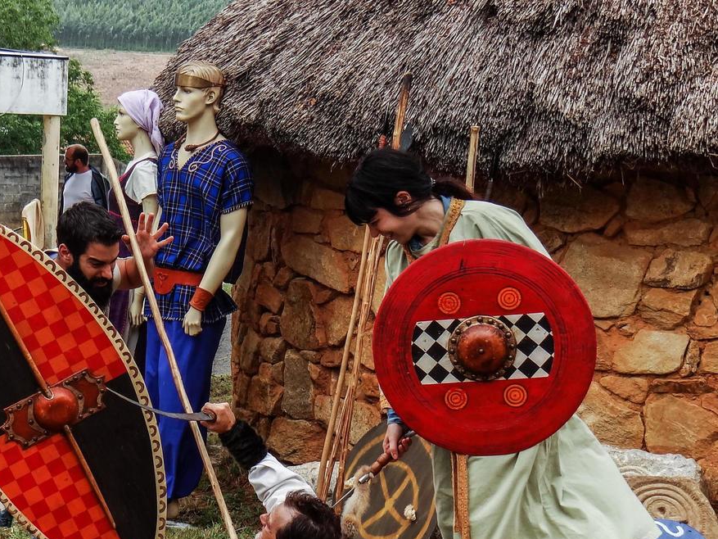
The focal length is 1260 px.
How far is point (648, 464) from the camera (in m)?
5.129
